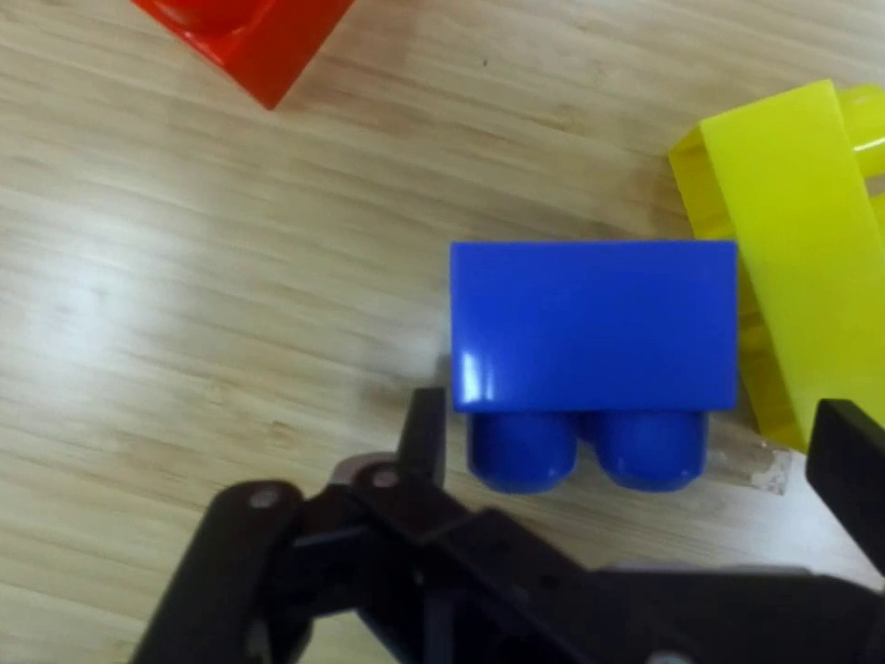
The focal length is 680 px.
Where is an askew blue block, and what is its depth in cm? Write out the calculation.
Pixel: (591, 321)
Edges: (453, 368), (736, 364)
Span in the image = sqrt((736 - 453)**2 + (368 - 364)**2) = 283 px
True span ~ 6.5 cm
Distance = focal length * true span / span in the image = 680 * 6.5 / 283 = 15.6 cm
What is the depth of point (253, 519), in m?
0.101
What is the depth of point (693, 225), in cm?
20.5
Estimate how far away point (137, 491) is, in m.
0.206
